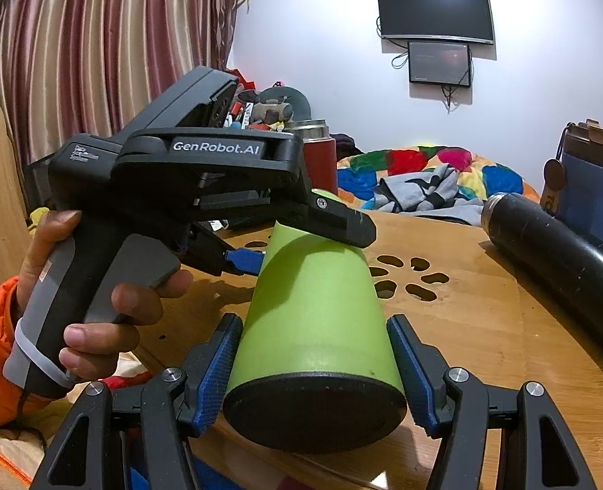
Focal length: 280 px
How far is the spot at column 173, row 393 from where the picture was taken? Answer in a sentence.
Answer: The spot at column 173, row 393 is at a depth of 66 mm.
What's the camera depth reading for the spot at column 313, row 81? Answer in a sentence.
Answer: The distance from the camera to the spot at column 313, row 81 is 1855 mm.
Work out how far the spot at column 194, row 394 is from the camera's viewpoint. Answer in a sentence.
Answer: From the lens, the spot at column 194, row 394 is about 67 mm away.
Give the 3D distance separating the spot at column 194, row 394 and the spot at column 298, row 244. Answer in a sentence.
Answer: The segment joining the spot at column 194, row 394 and the spot at column 298, row 244 has a length of 83 mm.
Work out how far the spot at column 523, row 201 is from the camera's viewpoint. Answer in a sentence.
Answer: The spot at column 523, row 201 sits 207 mm from the camera.
depth of the spot at column 356, row 376
Answer in a sentence.
Answer: Relative to the camera, the spot at column 356, row 376 sits at a depth of 68 mm.
Which object lies further away from the lens, the spot at column 298, row 244 or the spot at column 217, row 445? Answer in a sentence.
Answer: Of the spot at column 298, row 244 and the spot at column 217, row 445, the camera is farther from the spot at column 217, row 445.
Can you estimate how far the spot at column 217, row 445 is from the spot at column 356, row 376? Answer in a sentence.
Answer: From the spot at column 356, row 376 to the spot at column 217, row 445 it is 155 mm.
